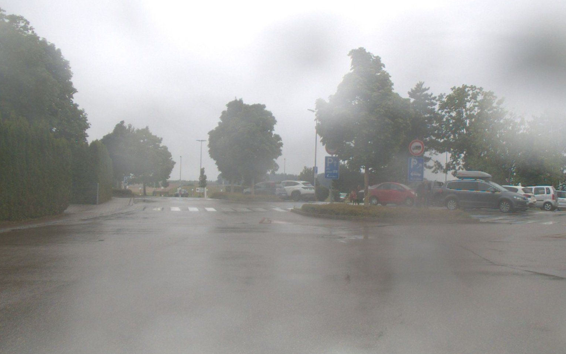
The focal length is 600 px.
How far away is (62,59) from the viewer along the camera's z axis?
4353cm

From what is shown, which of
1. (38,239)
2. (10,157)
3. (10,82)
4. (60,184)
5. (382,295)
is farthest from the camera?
(10,82)

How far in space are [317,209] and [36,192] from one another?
10.7 metres

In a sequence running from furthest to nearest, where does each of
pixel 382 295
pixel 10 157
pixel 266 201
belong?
pixel 266 201 → pixel 10 157 → pixel 382 295

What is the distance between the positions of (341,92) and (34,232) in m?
13.0

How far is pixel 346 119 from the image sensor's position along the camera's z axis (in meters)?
22.9

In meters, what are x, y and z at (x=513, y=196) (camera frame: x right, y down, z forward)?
(12.31, 0.99, 31.82)

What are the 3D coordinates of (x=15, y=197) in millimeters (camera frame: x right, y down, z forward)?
(-8328, 604, 18525)

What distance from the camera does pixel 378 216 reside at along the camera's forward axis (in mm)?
22351

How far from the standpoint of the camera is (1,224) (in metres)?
17.7

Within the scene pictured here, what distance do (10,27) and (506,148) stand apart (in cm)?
5891

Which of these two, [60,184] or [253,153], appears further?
[253,153]

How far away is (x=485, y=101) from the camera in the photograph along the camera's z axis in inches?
2935

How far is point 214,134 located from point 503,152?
34910 millimetres

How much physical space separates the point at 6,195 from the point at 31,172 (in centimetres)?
178

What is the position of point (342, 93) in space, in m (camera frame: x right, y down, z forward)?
(2.53, -3.36, 25.33)

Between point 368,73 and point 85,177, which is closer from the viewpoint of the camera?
point 368,73

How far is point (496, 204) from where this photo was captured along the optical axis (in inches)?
1274

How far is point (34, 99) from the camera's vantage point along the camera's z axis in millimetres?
26735

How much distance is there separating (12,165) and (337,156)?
12449mm

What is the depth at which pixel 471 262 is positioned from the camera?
11.0m

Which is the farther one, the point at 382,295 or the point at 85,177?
the point at 85,177

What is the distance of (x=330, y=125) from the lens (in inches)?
944
